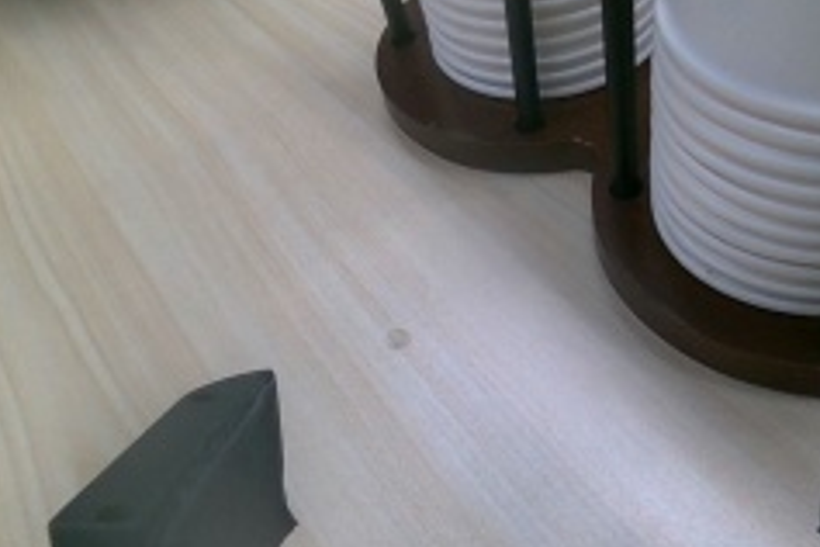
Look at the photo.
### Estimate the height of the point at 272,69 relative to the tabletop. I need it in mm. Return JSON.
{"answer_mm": 0}

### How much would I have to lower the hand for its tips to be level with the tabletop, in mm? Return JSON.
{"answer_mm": 52}

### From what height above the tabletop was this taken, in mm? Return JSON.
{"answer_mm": 149}

